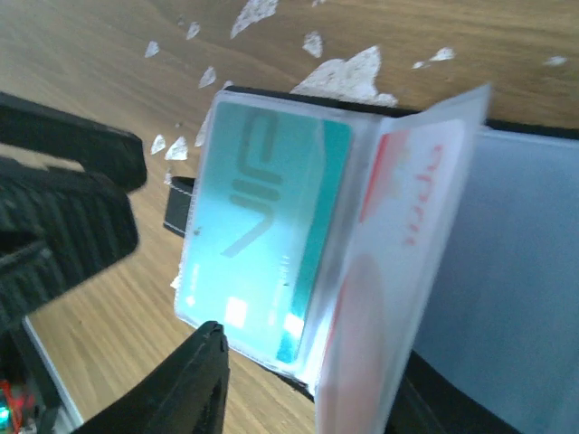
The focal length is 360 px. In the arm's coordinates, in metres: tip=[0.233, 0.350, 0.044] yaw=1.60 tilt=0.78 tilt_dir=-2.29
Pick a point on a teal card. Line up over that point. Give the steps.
Teal card: pixel (268, 183)
Where the gripper would land: (332, 323)
Gap right in the picture: about -0.022 m
Gap up in the picture: about 0.047 m
Picture right, in the arm's axes = (cos(yaw), sin(yaw)) = (cos(1.60), sin(1.60)) = (-0.029, 1.000)
Picture up, in the arm's axes = (-sin(yaw), cos(yaw)) = (-1.000, -0.029)
Move = gap right * picture right + gap up * picture up = -0.022 * (-0.029, 1.000) + 0.047 * (-1.000, -0.029) = (-0.046, -0.023) m
Goal = tip + move = (0.233, 0.350) + (-0.046, -0.023) = (0.187, 0.327) m
Length of the move = sqrt((-0.046)^2 + (-0.023)^2) = 0.051 m
Lined up already (within 0.02 m)? 0.051 >= 0.02, so no
